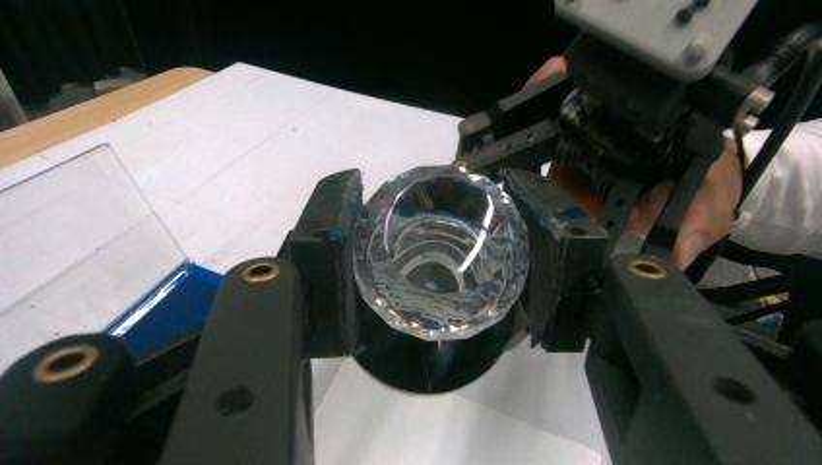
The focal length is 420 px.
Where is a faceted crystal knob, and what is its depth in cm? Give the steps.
Pixel: (441, 233)
Edges: (442, 167), (442, 340)
Apparent size = 340 − 167 = 173 px
Physical size ≈ 3.8 cm
Depth = focal length × physical size ÷ apparent size = 420 × 3.8 ÷ 173 = 9.2 cm
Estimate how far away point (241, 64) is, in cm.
56.8
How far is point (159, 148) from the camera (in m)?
0.397
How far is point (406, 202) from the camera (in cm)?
9.7
